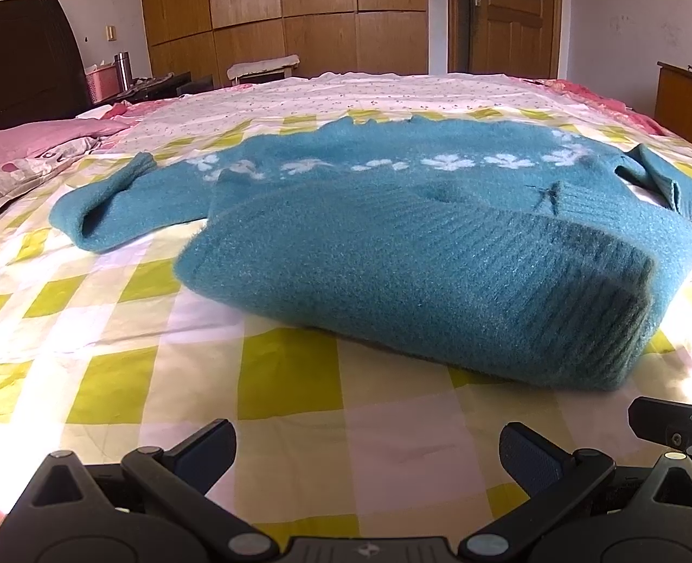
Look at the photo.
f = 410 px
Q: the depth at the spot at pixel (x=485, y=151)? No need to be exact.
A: Approximately 43 cm
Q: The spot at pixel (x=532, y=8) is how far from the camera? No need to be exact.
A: Approximately 227 cm
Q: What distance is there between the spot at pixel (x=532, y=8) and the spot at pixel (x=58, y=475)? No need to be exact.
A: Approximately 336 cm
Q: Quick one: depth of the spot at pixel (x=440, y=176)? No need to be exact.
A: Approximately 38 cm
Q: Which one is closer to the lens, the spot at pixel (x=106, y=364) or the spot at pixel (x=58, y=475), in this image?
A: The spot at pixel (x=58, y=475)
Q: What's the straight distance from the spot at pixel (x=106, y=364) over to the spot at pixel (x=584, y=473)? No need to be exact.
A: Approximately 26 cm
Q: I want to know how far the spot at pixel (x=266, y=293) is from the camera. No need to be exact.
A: Approximately 21 cm
